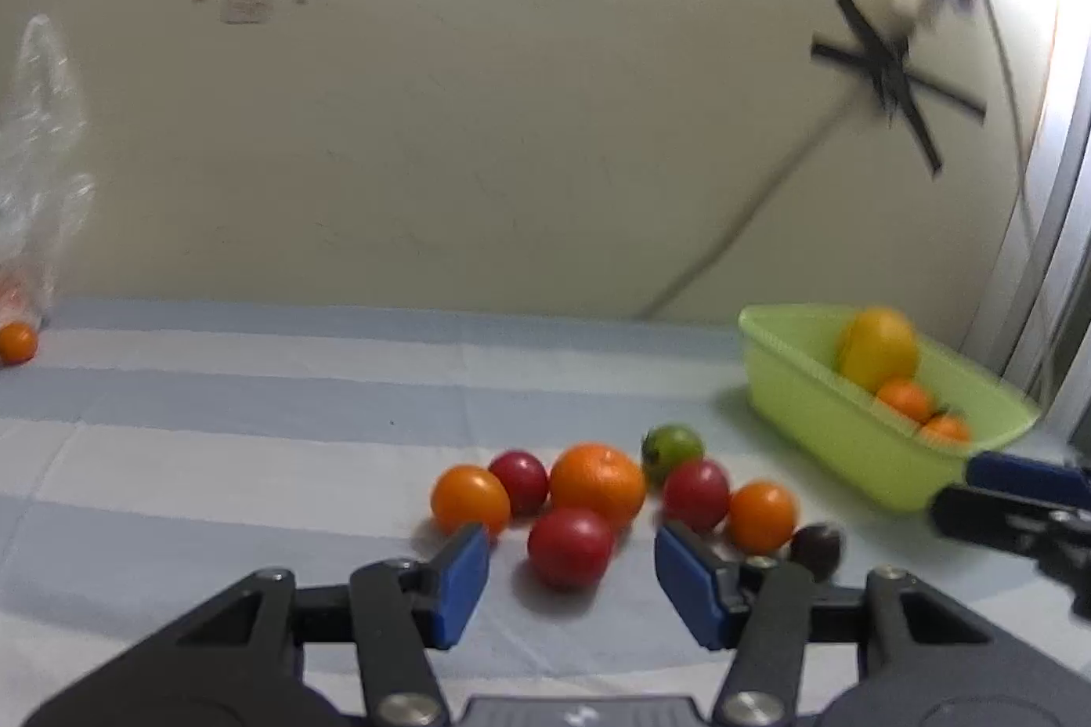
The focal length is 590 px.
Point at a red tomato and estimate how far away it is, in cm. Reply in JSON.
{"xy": [571, 547], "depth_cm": 19.4}
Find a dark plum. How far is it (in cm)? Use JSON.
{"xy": [818, 547], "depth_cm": 21.9}
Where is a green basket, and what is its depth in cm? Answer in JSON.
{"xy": [825, 426], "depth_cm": 28.8}
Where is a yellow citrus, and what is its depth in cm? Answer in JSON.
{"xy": [878, 348], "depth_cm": 35.3}
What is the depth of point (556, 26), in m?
0.33
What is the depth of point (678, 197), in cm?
41.9
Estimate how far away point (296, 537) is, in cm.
19.7
